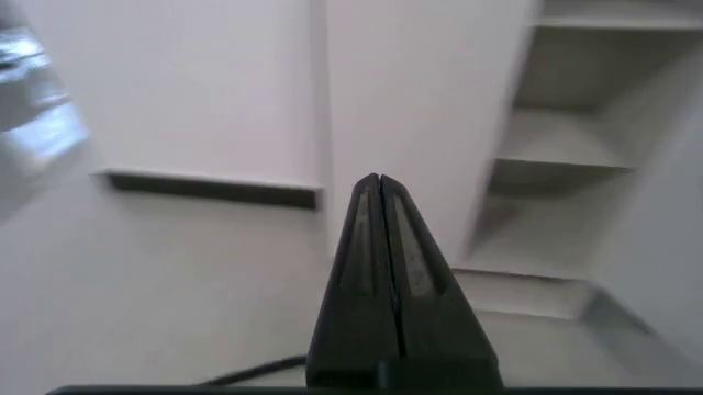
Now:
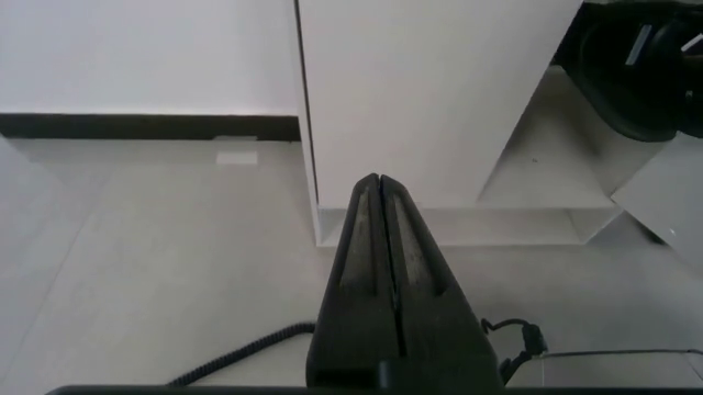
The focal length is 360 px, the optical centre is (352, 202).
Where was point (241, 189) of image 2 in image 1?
[276, 240]
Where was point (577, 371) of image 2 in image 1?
out of view
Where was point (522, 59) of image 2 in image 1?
[479, 146]
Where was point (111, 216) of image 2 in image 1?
[173, 252]
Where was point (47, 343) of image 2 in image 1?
[109, 344]
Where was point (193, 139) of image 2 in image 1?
[245, 200]
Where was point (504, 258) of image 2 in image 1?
[498, 319]
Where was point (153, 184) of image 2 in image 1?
[208, 231]
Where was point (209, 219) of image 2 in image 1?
[247, 262]
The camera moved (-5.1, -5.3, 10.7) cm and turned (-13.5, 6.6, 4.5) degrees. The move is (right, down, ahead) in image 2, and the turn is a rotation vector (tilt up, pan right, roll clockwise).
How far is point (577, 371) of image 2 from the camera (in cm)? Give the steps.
Same point in image 1: out of view, so can't triangulate
Depth by eye ≈ 46.9 cm
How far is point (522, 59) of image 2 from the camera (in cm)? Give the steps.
Same point in image 1: (479, 146)
Lens distortion: small
Without the rotation = (479, 146) rotated by (13.5, -6.6, -4.5) degrees = (433, 49)
Disparity in x = 433 - 522 = -89 px
Pixels from centre = 433 - 352 = 81 px
Depth = (focal length * move right - pixels from centre * move ahead) / disparity = (360 * (-5.1) - 81 * 10.7) / (-89) = (-1836 - 866.7) / (-89) = -2702.7 / (-89) = 30.4 cm
